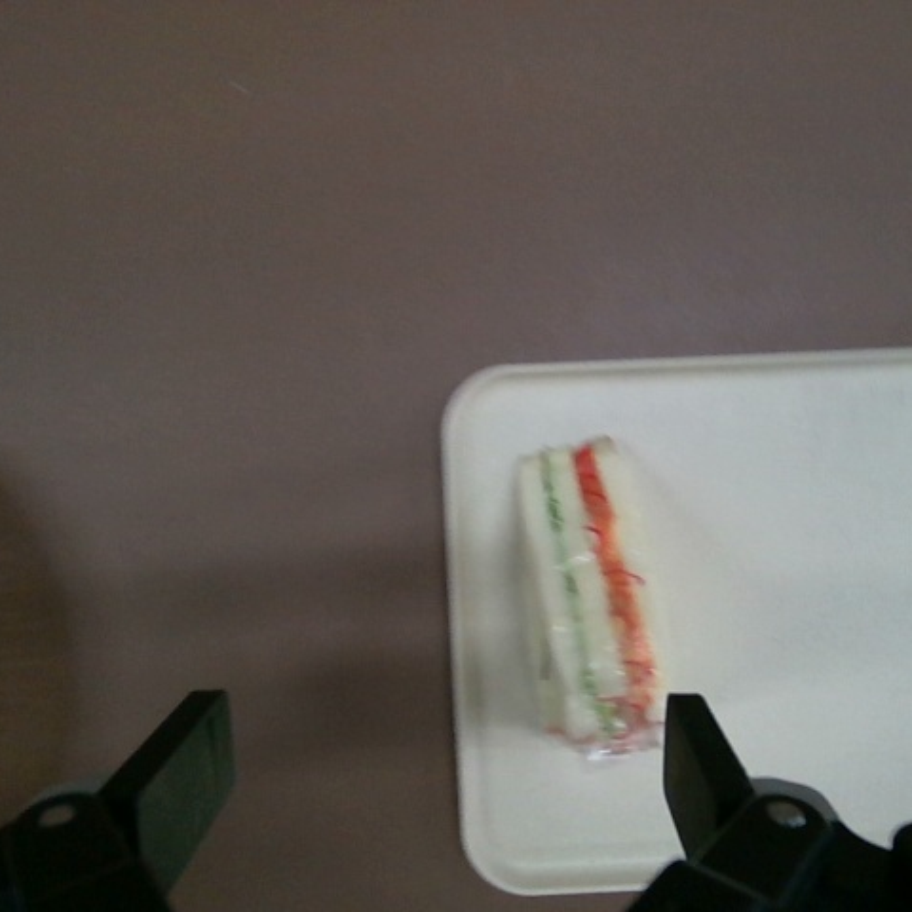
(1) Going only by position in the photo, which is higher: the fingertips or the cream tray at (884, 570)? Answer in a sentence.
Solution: The cream tray at (884, 570) is higher in the photo.
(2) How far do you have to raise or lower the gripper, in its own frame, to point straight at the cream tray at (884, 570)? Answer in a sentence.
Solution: You'd move 3.5 cm down.
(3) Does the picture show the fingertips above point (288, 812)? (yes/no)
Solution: Yes.
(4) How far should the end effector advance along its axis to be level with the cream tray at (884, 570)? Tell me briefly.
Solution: 20.4 cm.
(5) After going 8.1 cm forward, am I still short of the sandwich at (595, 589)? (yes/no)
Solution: Yes.
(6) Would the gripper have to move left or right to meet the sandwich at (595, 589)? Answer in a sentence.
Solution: That's right.
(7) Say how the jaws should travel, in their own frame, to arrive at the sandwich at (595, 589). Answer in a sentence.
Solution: It's 5.0 cm right, 2.4 cm down and 14.5 cm forward.
